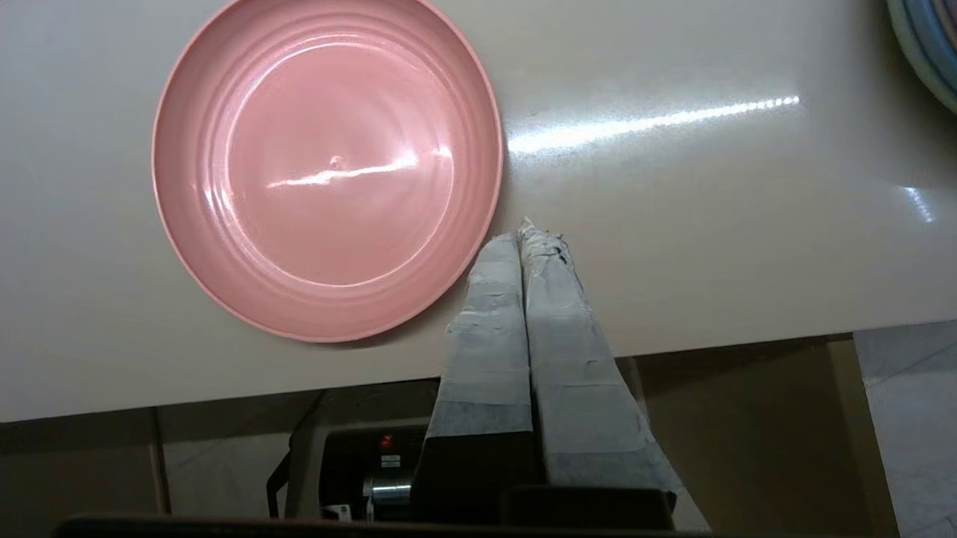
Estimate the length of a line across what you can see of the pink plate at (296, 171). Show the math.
Physical size ≈ 19.3 cm
Opposite edges: (153, 171), (501, 171)
Size in the image = 501 - 153 = 348 px
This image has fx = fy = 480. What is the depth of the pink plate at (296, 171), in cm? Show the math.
Distance from the camera = focal length × physical size / size in the image = 480 × 19.3 / 348 = 26.6 cm
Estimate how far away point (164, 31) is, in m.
0.282
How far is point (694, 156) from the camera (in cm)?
25.6
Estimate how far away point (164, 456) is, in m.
1.355
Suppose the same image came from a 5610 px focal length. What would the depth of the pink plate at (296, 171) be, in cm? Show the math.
Distance from the camera = focal length × physical size / size in the image = 5610 × 19.3 / 348 = 311.1 cm
